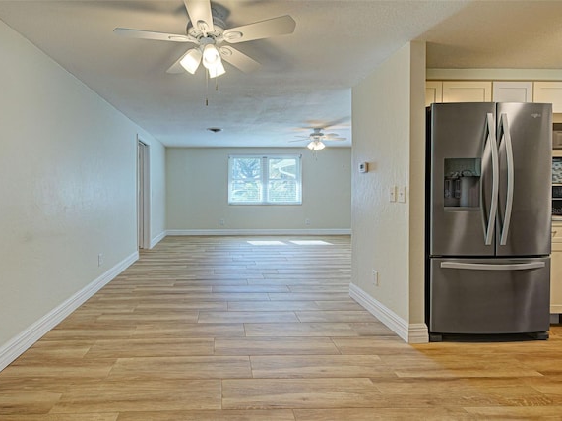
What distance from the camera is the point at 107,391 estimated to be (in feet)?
6.75

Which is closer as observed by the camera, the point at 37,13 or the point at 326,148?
the point at 37,13

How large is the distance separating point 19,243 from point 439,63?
3524mm

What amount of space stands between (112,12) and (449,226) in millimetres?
2667

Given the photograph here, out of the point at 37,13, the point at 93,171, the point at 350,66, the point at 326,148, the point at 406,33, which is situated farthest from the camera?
the point at 326,148

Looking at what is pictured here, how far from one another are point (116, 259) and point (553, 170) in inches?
198

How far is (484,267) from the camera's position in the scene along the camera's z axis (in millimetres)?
2796

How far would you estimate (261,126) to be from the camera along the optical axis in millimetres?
6411

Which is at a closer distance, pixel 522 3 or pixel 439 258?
pixel 522 3

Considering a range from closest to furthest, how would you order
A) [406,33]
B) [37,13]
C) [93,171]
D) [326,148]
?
[37,13], [406,33], [93,171], [326,148]

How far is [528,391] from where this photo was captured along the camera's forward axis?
7.07 ft

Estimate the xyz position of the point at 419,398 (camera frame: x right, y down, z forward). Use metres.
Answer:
(0.74, 1.00, 2.05)

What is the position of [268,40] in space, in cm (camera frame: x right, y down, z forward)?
(-9, -123, 278)

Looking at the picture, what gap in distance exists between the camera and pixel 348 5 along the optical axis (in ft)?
7.36

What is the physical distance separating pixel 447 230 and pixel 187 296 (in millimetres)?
2603

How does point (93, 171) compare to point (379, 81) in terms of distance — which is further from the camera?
point (93, 171)

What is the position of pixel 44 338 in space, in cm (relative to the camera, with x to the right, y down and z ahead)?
(-176, 96, 280)

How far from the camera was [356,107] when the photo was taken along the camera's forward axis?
398 cm

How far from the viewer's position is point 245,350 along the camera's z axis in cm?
264

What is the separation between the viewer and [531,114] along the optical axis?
2.81 metres

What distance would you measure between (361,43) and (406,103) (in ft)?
1.82

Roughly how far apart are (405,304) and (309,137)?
16.3 feet

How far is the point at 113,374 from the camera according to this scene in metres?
2.26
